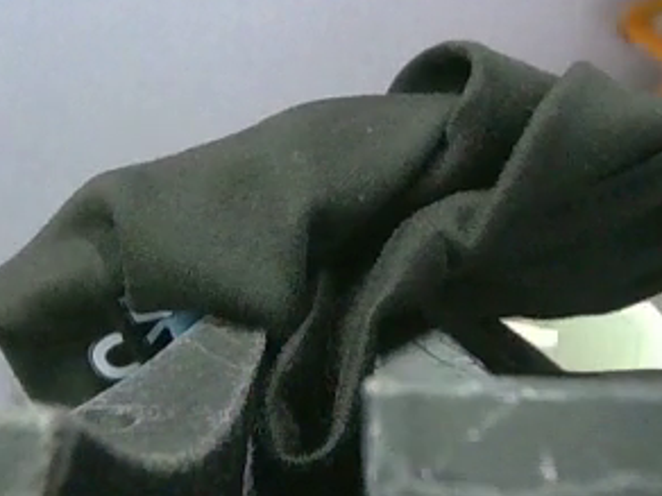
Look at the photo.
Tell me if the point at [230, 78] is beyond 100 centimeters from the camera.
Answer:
No.
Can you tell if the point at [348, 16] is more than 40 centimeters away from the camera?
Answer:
Yes.
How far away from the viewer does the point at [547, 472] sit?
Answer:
That's 3.3 centimeters.
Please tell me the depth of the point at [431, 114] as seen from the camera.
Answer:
12.0 centimeters, roughly.
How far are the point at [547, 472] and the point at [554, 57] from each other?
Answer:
80.2 centimeters or so.
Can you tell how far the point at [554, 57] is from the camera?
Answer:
The point at [554, 57] sits about 78.9 centimeters away.
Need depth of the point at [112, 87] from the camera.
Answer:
Looks like 63.8 centimeters.
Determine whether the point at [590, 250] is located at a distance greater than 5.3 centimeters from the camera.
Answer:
Yes.
